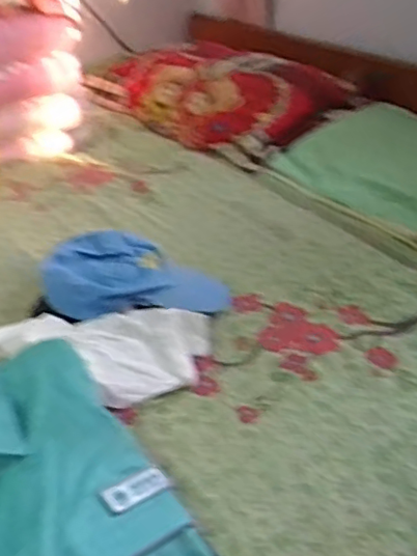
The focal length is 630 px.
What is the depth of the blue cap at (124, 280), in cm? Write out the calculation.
Edges: (40, 297), (228, 288)
Real size: about 26.3 cm
Size in pixels = sqrt((228 - 40)^2 + (297 - 288)^2) = 188 px
Depth = focal length * real size / size in pixels = 630 * 26.3 / 188 = 88.1 cm
